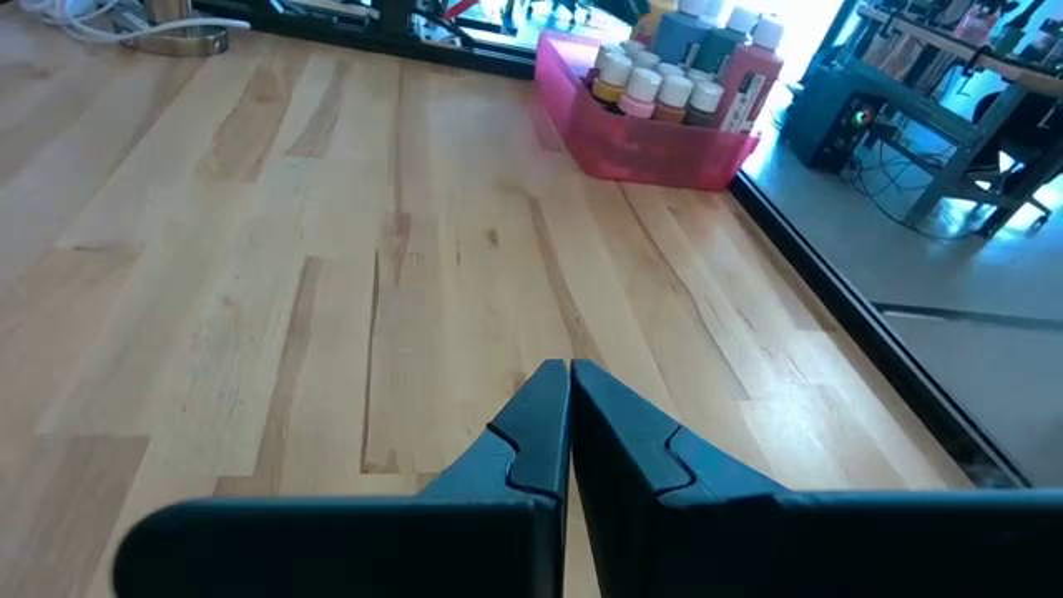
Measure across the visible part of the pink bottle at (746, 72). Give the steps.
Physical span ~ 4.4 cm
Endpoints: (728, 63), (771, 85)
Span in pixels = sqrt((771 - 728)**2 + (85 - 63)**2) = 48 px
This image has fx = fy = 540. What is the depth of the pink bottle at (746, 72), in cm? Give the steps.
Depth = focal length * physical span / span in pixels = 540 * 4.4 / 48 = 49.5 cm
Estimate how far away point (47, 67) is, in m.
0.448
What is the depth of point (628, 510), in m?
0.069
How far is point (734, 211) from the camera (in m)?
0.546
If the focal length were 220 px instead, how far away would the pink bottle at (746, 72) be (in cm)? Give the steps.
Depth = focal length * physical span / span in pixels = 220 * 4.4 / 48 = 20.2 cm
